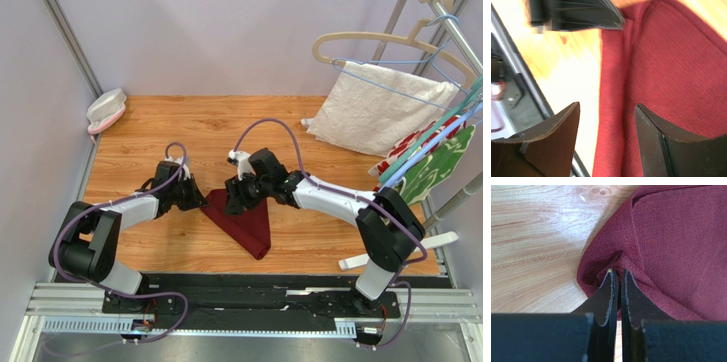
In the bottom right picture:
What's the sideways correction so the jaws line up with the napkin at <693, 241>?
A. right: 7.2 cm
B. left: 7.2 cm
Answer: A
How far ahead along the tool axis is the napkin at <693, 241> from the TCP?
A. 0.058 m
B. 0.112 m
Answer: A
